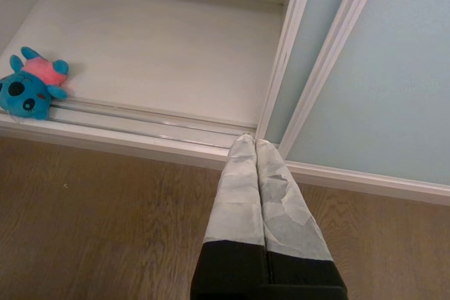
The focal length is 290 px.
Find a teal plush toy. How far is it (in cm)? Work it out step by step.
Position in the image: (23, 92)
Edge pixels: (14, 115), (49, 61)
Apparent span = sqrt((49 - 14)^2 + (115 - 61)^2) = 64 px
True span ≈ 14.8 cm
Distance = focal length * true span / apparent span = 290 * 14.8 / 64 = 67.1 cm
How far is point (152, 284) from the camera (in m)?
0.613
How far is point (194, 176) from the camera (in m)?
0.718
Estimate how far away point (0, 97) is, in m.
0.616
